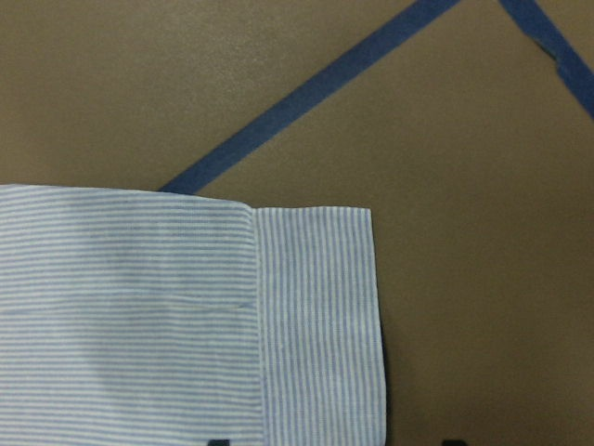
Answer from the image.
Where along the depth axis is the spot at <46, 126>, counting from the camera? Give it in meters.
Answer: That's 0.184 meters.
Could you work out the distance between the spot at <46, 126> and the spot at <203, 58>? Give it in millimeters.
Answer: ~75 millimeters
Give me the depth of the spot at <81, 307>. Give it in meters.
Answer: The spot at <81, 307> sits about 0.172 meters away.
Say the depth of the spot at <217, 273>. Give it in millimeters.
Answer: The camera is 164 millimeters from the spot at <217, 273>.
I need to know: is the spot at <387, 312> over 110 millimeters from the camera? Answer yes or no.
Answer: Yes
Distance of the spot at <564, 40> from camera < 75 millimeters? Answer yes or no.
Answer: No
